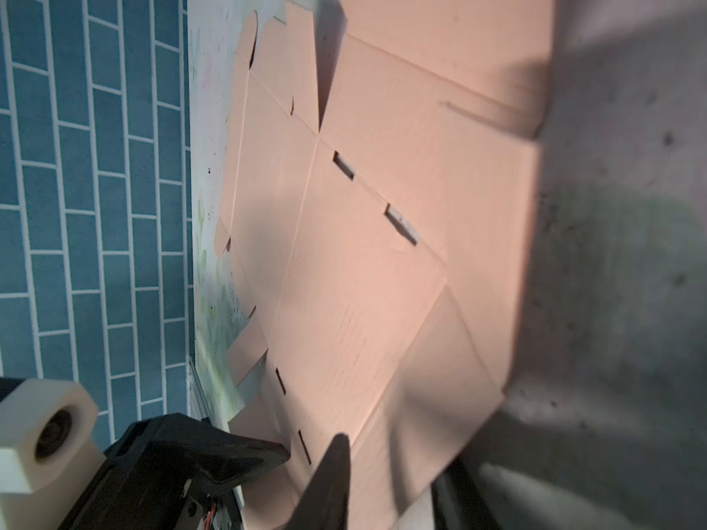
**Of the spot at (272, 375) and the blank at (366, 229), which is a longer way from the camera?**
the spot at (272, 375)

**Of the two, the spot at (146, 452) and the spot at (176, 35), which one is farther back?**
the spot at (176, 35)

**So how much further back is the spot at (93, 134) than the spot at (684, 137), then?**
50.3 cm

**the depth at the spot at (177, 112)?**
60.6 cm

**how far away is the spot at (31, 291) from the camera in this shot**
53.4 cm

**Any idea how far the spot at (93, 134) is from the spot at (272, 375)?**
56.0 cm

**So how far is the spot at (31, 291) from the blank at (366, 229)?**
66.6 cm

